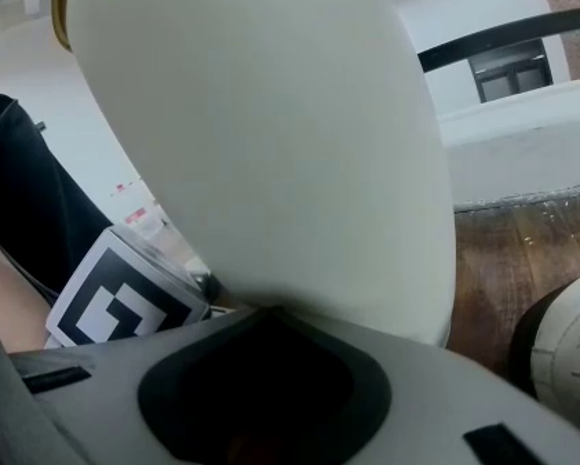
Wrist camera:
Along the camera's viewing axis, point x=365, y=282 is 8.4 cm out.
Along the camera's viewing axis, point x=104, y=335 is 7.4 cm out.
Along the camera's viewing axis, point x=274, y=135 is 5.9 cm out.
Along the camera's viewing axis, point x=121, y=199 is 157.3 cm out.
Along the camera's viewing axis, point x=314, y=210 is 7.0 cm out.
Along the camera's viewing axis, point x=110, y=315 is 7.6 cm out.
